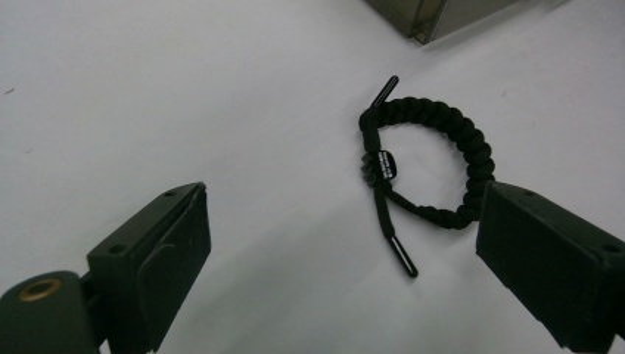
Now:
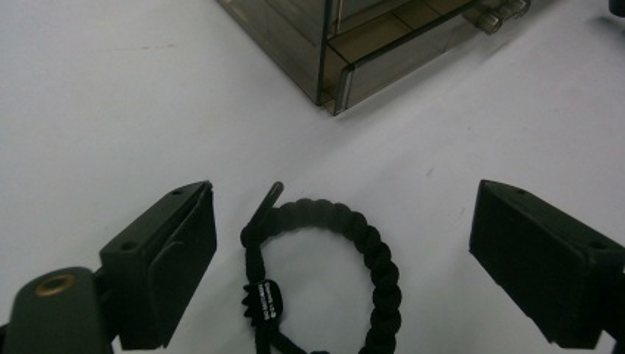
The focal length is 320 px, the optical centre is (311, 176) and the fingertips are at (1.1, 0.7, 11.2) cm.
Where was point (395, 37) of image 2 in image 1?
out of view
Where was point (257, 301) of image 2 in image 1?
[377, 164]
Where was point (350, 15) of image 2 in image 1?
out of view
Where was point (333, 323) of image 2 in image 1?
[435, 190]
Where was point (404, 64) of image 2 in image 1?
[482, 8]
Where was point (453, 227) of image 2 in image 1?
[526, 134]
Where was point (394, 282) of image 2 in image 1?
[487, 156]
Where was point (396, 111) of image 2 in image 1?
[473, 46]
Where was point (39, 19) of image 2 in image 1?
out of view
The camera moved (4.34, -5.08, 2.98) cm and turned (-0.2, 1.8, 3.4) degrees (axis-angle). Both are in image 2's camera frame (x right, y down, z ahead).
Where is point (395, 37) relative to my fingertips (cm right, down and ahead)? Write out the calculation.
Same point in image 1: out of view, so can't triangulate
Estimated depth ≈ 15.4 cm
Right of the camera = (x - centre x) × depth / focal length = (395 - 311) × 15.4 / 320 = 4.0 cm
Down from the camera = (y - centre y) × depth / focal length = (37 - 176) × 15.4 / 320 = -6.7 cm
Offset = (right, down, depth) - fingertips = (4.0, -6.7, 15.4) - (1.1, 0.7, 11.2) = (2.9, -7.4, 4.2) cm
Between the fingers? no
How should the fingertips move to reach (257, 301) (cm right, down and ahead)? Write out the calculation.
Same point in image 1: (377, 164)
Lens distortion: small
With the camera's turn undone = (377, 164) rotated by (0.2, -1.8, -3.4) degrees = (366, 159)
Disparity in y = 159 - 301 = -142 px
Pixels from centre = 159 - 176 = -17 px
Depth = (focal length × move down - pixels from centre × move ahead) / disparity = (320 × (-5.08) - (-17) × 2.98) / (-142) = (-1625.6 - (-50.66)) / (-142) = -1574.94 / (-142) = 11.1 cm
Right of the camera = (x - centre x) × depth / focal length = (257 - 311) × 11.1 / 320 = -1.9 cm
Down from the camera = (y - centre y) × depth / focal length = (301 - 176) × 11.1 / 320 = 4.3 cm
Offset = (right, down, depth) - fingertips = (-1.9, 4.3, 11.1) - (1.1, 0.7, 11.2) = (-3.0, 3.6, -0.1) cm
Between the fingers? no
